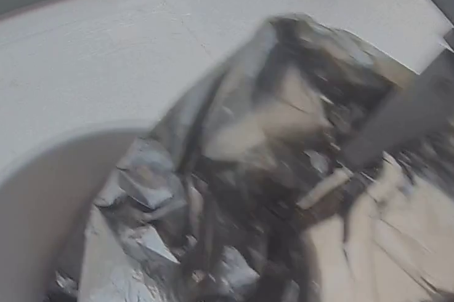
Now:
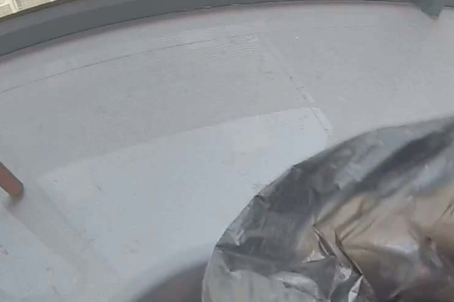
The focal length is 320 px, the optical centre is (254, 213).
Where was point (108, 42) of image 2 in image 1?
[22, 23]
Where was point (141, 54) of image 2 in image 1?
[54, 30]
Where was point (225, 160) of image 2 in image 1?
[133, 113]
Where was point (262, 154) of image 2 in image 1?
[169, 105]
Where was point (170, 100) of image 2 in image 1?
[80, 67]
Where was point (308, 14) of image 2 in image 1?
out of view
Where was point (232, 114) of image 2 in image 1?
[140, 73]
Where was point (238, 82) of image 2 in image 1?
[146, 45]
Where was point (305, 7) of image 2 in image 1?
out of view
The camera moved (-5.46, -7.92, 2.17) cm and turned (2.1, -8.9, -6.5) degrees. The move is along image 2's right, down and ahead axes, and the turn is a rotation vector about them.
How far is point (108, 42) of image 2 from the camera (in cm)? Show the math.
Match in image 1: (22, 23)
Lens distortion: too large to triangulate
Depth ≈ 62.1 cm
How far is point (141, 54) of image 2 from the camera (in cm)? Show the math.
Match in image 1: (54, 30)
Lens distortion: too large to triangulate
Depth ≈ 61.2 cm
